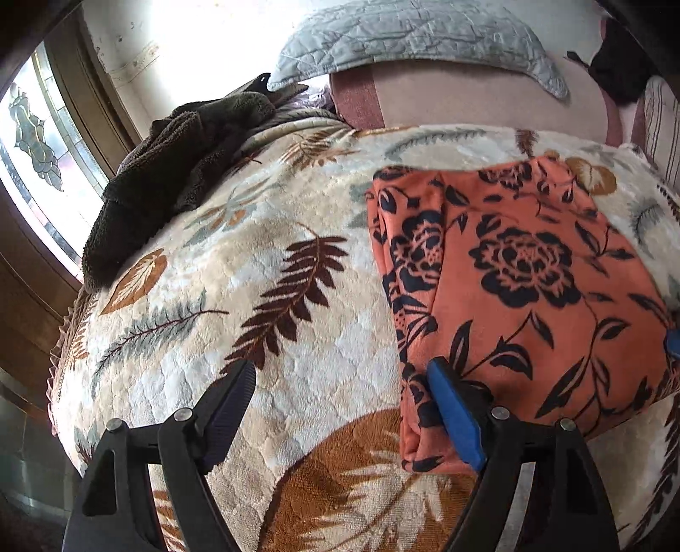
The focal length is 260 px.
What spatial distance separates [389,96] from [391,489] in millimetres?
611

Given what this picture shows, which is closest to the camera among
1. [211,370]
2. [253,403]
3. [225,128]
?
[253,403]

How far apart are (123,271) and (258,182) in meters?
0.289

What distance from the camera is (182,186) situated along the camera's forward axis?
39.8 cm

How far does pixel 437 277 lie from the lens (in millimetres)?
142

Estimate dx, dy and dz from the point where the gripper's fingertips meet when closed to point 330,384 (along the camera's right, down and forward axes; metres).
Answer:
(-0.005, 0.027, 0.035)

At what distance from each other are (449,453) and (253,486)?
12.3 cm

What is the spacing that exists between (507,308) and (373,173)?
27.3 cm

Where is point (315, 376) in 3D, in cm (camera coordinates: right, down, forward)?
(-1.6, 5.8, 17.2)

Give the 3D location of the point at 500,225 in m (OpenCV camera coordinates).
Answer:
(0.113, -0.047, 0.152)

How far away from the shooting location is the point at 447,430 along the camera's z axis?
0.082 metres

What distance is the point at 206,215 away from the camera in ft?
1.161

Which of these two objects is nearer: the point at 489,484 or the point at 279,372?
the point at 489,484

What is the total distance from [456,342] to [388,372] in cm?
5.9

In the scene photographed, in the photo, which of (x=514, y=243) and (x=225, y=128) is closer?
(x=514, y=243)

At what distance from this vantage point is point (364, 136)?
16.87 inches

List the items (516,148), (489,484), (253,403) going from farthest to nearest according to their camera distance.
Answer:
(516,148) > (253,403) > (489,484)

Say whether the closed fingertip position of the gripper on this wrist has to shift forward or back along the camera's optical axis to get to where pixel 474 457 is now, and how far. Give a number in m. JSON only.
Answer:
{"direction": "back", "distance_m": 0.072}

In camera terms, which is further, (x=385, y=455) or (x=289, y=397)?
(x=289, y=397)

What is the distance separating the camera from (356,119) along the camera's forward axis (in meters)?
0.487

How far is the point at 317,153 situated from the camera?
0.405 metres

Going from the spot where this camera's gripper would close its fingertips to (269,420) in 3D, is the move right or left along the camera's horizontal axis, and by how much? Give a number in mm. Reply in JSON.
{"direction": "left", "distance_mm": 46}

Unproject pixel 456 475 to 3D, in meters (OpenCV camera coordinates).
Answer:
(0.067, 0.104, 0.110)

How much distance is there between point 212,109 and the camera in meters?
0.422

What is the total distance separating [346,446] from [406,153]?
0.381 meters

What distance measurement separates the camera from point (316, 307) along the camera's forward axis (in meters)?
0.210

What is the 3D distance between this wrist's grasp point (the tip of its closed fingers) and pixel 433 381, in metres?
0.050
